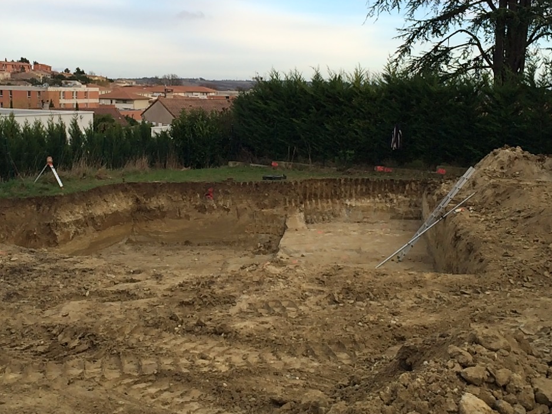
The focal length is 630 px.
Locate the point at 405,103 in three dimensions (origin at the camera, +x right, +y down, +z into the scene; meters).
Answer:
(4.08, -3.27, 19.81)

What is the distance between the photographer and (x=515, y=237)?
383 inches

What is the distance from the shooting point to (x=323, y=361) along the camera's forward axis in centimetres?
635

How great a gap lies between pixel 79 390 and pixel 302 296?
300cm

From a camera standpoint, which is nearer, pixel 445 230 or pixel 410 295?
pixel 410 295

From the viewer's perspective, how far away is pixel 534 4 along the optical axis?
65.8 ft

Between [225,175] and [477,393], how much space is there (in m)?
15.4

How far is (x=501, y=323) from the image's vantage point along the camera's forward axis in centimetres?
660

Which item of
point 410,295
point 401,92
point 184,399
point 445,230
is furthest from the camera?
point 401,92

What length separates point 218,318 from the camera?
733 cm

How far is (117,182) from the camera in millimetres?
17112

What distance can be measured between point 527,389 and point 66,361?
456 centimetres

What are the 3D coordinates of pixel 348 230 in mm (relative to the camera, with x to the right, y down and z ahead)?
(1798, 587, 15734)

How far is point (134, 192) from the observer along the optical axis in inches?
666

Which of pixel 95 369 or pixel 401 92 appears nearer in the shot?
pixel 95 369

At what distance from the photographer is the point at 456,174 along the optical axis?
18977 mm

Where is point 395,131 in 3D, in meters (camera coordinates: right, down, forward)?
(3.75, -2.39, 19.79)

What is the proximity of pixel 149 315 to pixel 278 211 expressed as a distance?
9.86m

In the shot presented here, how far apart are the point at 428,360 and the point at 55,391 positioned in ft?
11.6

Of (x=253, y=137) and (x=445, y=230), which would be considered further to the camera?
(x=253, y=137)

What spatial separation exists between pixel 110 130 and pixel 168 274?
36.8ft

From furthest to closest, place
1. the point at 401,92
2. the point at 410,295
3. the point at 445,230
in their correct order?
the point at 401,92 → the point at 445,230 → the point at 410,295

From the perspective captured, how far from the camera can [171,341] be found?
22.5ft
